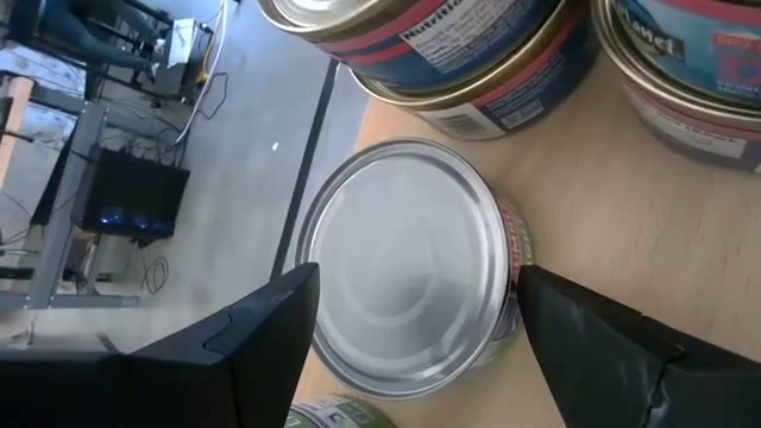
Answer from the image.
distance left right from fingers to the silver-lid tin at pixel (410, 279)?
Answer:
0.2 centimetres to the left
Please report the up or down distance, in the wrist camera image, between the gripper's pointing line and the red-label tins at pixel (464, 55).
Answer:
6.1 centimetres up
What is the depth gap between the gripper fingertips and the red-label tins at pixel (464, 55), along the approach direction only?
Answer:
1.0 centimetres
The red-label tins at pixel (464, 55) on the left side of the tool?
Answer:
No
